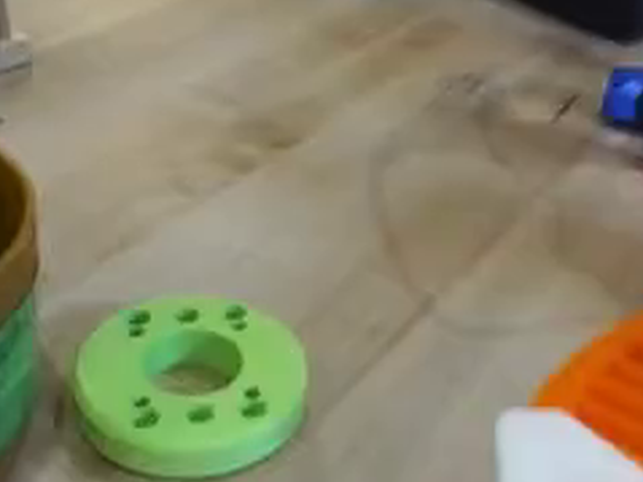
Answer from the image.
What depth would a depth sensor at the camera report for point column 173, row 424?

I'd say 36.1 cm.

What depth would a depth sensor at the camera report for point column 125, row 22?

I'd say 70.1 cm.

What depth would a depth sensor at the camera report for point column 552, row 337?

I'd say 44.8 cm.

What depth would a depth sensor at the camera report for point column 488, row 249?

I'd say 50.6 cm.

What depth would a depth sensor at the camera report for point column 612, row 308?

I'd say 47.1 cm.

What depth would a depth sensor at the camera report for point column 227, row 219?

I'd say 50.8 cm.

